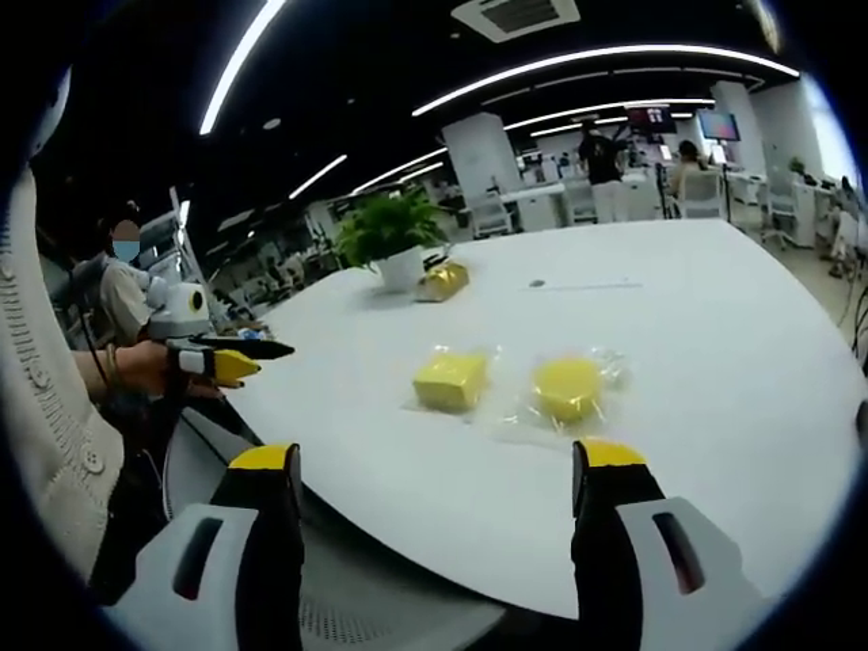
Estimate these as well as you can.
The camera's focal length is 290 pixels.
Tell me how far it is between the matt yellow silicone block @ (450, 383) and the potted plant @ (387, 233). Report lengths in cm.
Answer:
55.4 cm
